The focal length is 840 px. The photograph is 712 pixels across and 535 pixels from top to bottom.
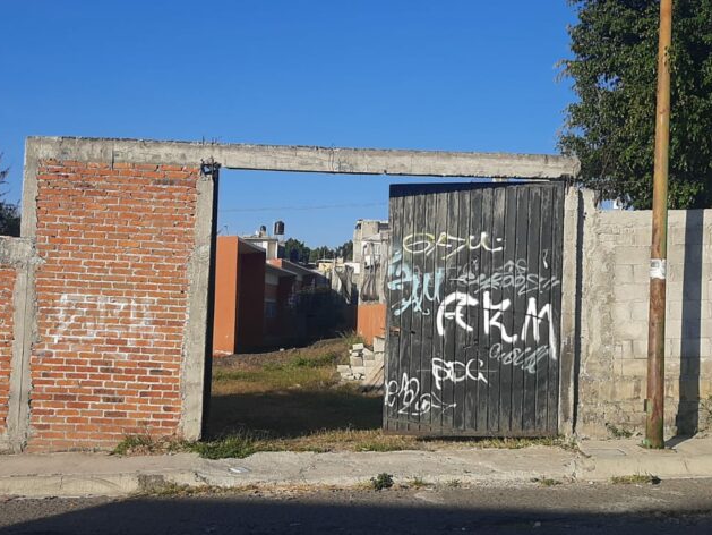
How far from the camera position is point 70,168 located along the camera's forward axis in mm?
8213

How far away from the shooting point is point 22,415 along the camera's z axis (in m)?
8.08

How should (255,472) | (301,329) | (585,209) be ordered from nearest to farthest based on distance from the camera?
1. (255,472)
2. (585,209)
3. (301,329)

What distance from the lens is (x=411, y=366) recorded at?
348 inches

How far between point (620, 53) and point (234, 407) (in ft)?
30.1

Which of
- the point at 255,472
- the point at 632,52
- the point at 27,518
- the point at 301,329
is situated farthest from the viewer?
the point at 301,329

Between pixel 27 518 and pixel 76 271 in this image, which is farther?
pixel 76 271

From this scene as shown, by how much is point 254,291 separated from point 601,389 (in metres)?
24.0

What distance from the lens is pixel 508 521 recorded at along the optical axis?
20.4 ft

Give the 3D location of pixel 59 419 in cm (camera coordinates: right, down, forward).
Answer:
(-296, 152, 814)

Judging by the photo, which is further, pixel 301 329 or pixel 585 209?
pixel 301 329

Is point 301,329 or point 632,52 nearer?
point 632,52

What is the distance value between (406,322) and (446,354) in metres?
0.52

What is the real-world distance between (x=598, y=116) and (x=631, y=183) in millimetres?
1492

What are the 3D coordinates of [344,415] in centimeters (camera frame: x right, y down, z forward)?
(-17, 207, 1178)

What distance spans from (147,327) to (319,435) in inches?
90.8

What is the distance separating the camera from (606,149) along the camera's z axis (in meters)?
17.0

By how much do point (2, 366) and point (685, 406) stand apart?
6.94 metres

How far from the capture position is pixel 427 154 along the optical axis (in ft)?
28.4

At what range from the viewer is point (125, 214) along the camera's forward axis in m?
8.26

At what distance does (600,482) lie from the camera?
758 centimetres

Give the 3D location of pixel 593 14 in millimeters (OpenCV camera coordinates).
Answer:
(4468, -4785, 16328)

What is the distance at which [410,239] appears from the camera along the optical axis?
890cm
